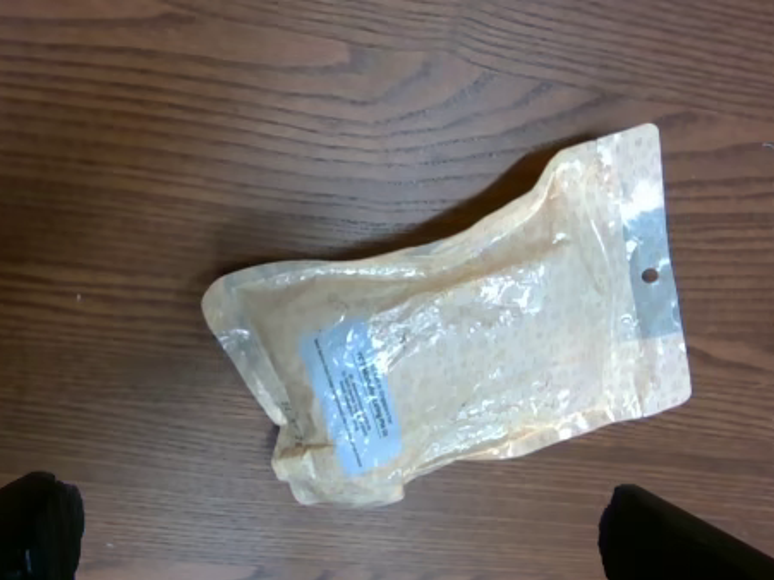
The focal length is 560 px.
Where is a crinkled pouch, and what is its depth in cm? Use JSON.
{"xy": [467, 345], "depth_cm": 26.8}
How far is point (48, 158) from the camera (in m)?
0.26
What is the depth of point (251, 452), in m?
0.30
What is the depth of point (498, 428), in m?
0.29
